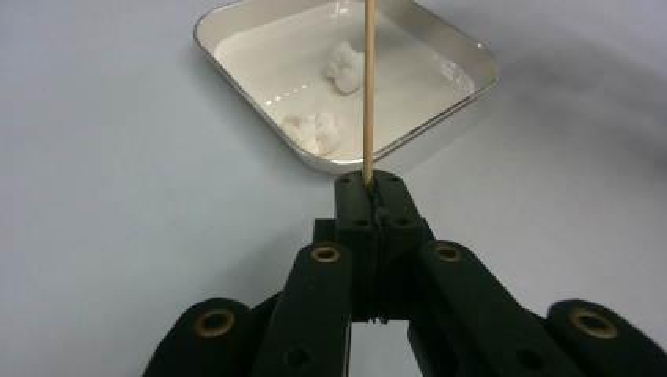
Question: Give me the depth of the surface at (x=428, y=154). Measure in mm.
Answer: Approx. 191 mm.

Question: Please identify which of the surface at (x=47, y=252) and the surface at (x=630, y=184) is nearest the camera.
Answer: The surface at (x=47, y=252).

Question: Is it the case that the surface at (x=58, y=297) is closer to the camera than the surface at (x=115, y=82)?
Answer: Yes.

